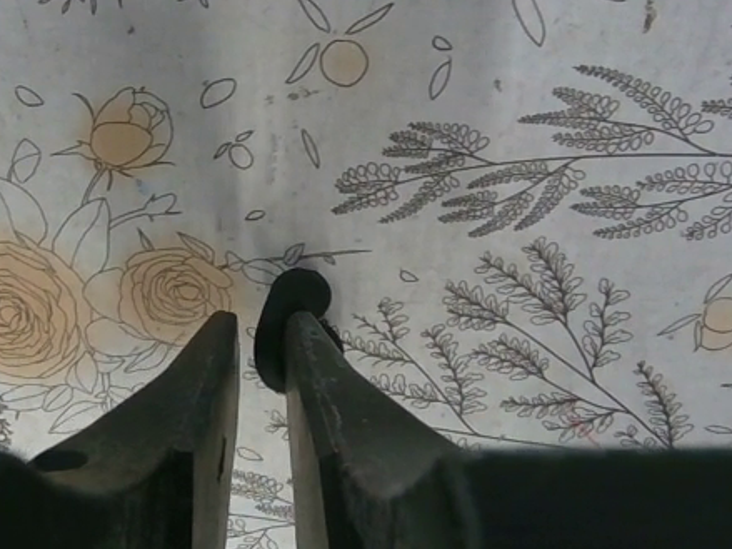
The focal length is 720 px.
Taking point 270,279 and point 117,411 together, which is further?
point 270,279

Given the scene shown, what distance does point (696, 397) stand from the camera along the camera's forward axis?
7.00 inches

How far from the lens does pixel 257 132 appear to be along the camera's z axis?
145mm

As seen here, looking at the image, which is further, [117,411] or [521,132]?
[521,132]

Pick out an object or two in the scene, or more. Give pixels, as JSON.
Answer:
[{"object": "earbud", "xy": [297, 306]}]

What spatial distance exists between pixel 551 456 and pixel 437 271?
4.93 inches

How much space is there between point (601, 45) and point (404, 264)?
58 millimetres

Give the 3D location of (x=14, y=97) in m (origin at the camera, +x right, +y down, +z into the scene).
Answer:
(-0.073, -0.036, 0.139)

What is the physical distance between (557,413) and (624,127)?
0.070 m

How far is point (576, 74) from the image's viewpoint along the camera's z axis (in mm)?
141

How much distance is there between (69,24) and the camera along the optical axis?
133mm

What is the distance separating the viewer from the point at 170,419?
0.087 metres

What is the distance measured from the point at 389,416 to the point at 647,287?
0.092m

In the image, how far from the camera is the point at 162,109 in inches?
5.57

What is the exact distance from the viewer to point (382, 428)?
88mm

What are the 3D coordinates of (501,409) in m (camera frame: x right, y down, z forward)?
(0.031, 0.032, 0.179)

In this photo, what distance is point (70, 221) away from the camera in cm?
15.3

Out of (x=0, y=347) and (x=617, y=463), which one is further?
(x=0, y=347)
